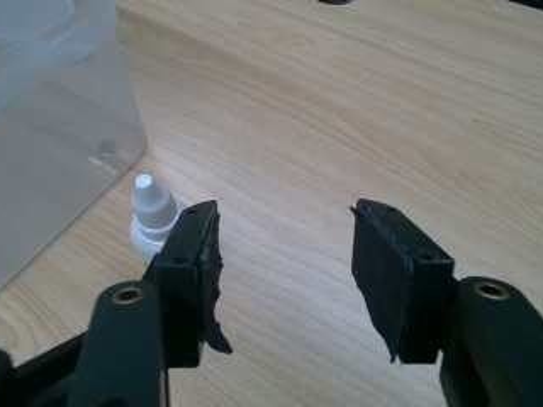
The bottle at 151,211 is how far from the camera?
around 14.2 centimeters
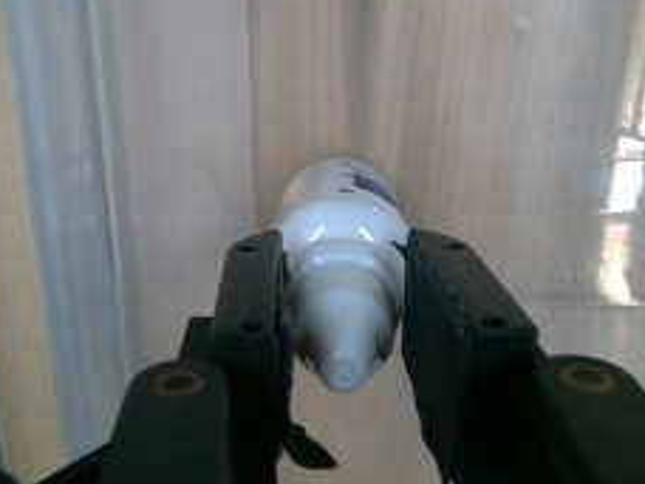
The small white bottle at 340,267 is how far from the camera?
around 9.5 centimeters
